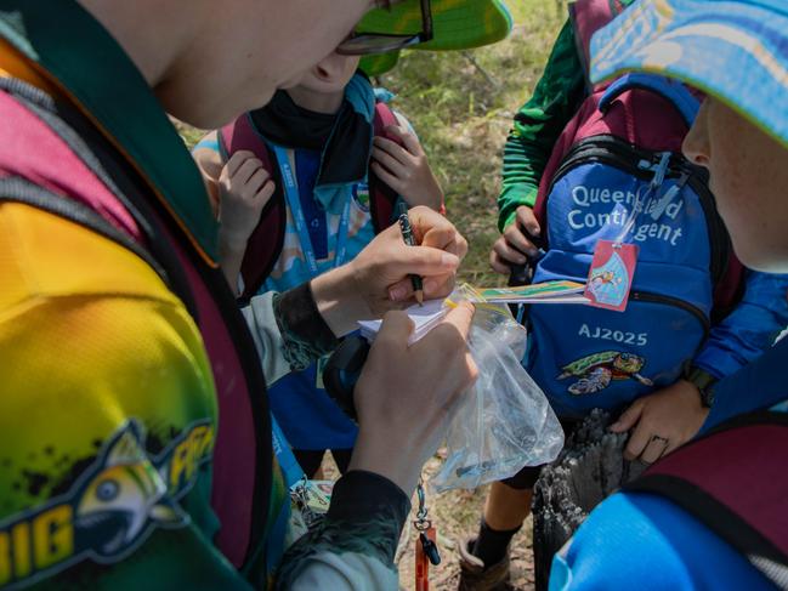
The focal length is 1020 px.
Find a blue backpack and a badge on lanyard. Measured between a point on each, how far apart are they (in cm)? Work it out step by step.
Blue backpack: pixel (662, 229), depth: about 111.6 cm
Badge on lanyard: pixel (622, 254), depth: about 112.0 cm
Offset in the image plane: about 5.0 cm
Depth offset = 112.0 - 111.6 = 0.4 cm
Straight-line distance = sqrt(offset in the image plane^2 + depth offset^2) = sqrt(5.0^2 + 0.4^2) = 5.0 cm
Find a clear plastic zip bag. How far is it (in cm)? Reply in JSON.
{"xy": [495, 407], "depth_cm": 100.8}
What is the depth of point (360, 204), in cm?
123.7
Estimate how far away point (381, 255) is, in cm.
100.9
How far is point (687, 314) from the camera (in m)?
1.136
